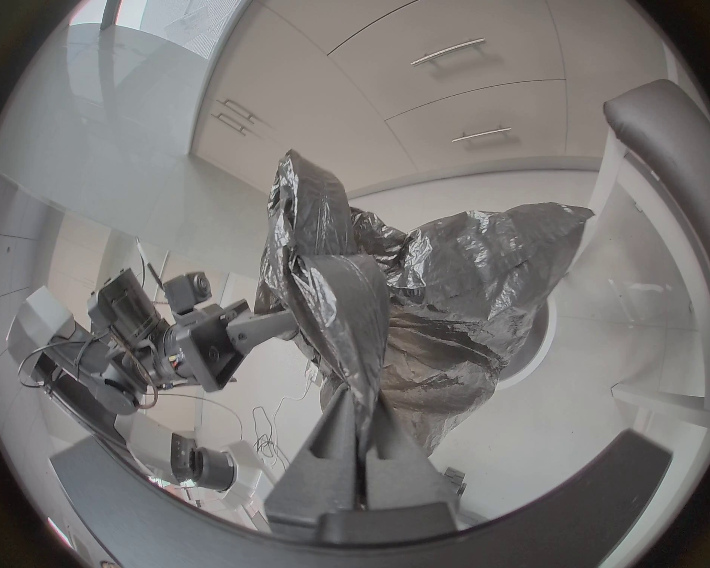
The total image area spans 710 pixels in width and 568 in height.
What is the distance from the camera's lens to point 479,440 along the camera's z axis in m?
0.36

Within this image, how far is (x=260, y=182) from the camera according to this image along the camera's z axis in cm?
85.7

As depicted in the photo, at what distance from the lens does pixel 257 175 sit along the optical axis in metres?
0.80

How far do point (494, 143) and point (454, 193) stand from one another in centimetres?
23.7

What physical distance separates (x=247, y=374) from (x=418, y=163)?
1.51 metres

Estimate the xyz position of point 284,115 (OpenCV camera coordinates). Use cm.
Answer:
(-21.5, -50.7, 45.2)

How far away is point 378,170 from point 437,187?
0.23 metres

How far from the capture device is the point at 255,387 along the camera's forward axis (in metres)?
1.06

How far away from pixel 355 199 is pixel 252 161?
51.8 centimetres

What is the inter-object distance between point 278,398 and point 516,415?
1013 millimetres

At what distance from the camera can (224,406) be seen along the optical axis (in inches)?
52.00

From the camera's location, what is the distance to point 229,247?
2.840ft

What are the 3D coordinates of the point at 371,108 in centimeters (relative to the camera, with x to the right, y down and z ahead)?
(4.2, -45.1, 39.4)

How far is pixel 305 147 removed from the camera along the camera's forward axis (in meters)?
0.59

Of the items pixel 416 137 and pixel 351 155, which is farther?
pixel 351 155

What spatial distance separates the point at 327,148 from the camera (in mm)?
575

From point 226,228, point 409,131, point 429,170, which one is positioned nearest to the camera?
point 409,131

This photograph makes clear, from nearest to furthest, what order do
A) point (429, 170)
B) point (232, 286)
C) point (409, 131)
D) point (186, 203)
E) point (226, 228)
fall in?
1. point (409, 131)
2. point (429, 170)
3. point (186, 203)
4. point (226, 228)
5. point (232, 286)

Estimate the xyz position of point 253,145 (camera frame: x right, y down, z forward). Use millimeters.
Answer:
(-390, -531, 594)

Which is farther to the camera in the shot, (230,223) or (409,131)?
(230,223)

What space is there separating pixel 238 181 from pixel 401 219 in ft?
2.77

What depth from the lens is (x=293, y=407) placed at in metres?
0.81
